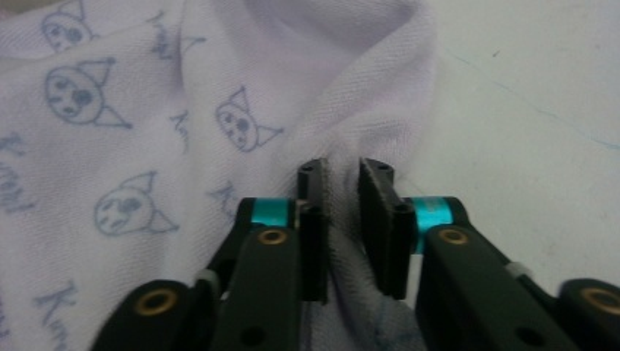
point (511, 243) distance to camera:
4 inches
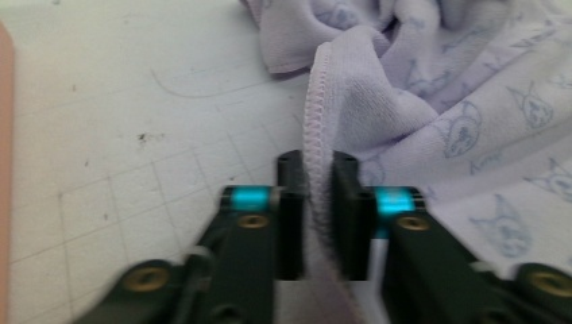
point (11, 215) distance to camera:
5 inches
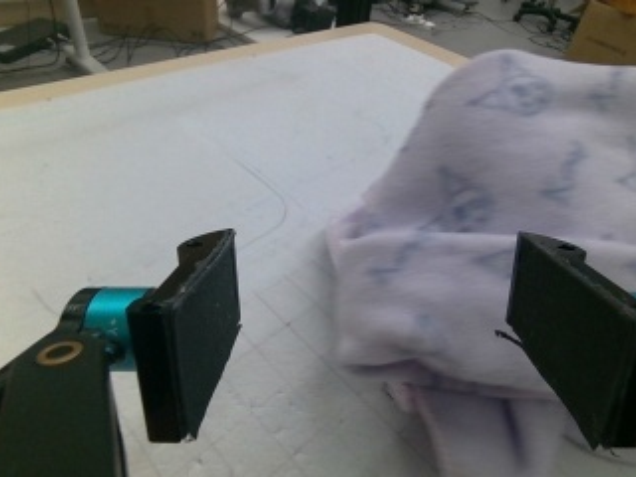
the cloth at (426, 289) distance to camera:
6 inches
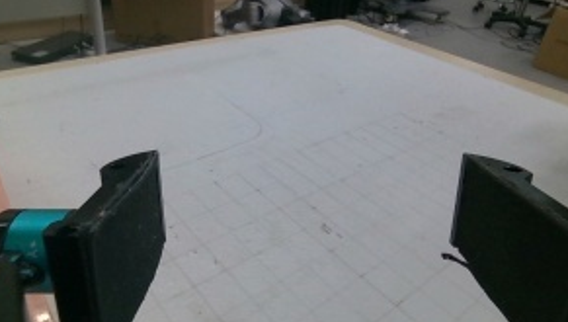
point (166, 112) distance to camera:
15 inches
